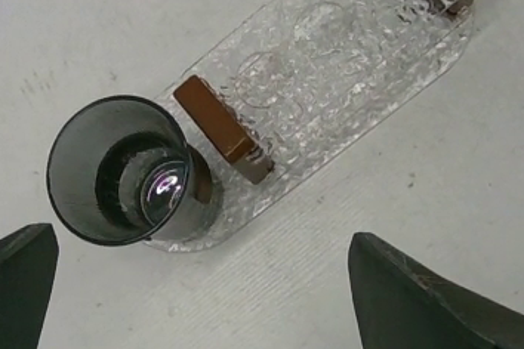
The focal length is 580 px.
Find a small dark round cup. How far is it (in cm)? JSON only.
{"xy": [128, 182], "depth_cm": 38.4}
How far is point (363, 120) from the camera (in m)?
0.39
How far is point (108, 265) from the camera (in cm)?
42.2
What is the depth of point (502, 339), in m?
0.08
